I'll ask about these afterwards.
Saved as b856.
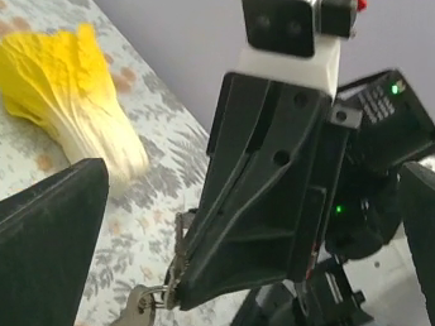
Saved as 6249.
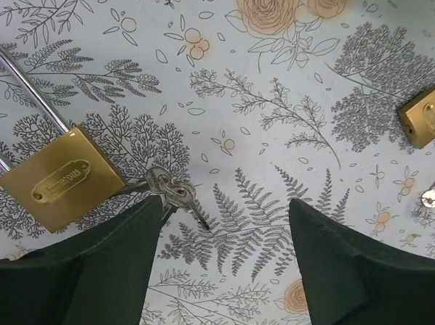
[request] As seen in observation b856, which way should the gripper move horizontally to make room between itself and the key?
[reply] right
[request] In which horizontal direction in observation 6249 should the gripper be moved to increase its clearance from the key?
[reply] left
